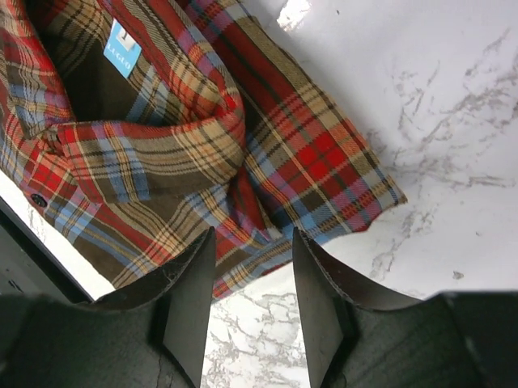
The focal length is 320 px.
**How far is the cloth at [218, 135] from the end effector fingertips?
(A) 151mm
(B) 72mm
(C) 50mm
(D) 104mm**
C

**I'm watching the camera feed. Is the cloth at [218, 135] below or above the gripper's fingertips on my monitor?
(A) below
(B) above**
B

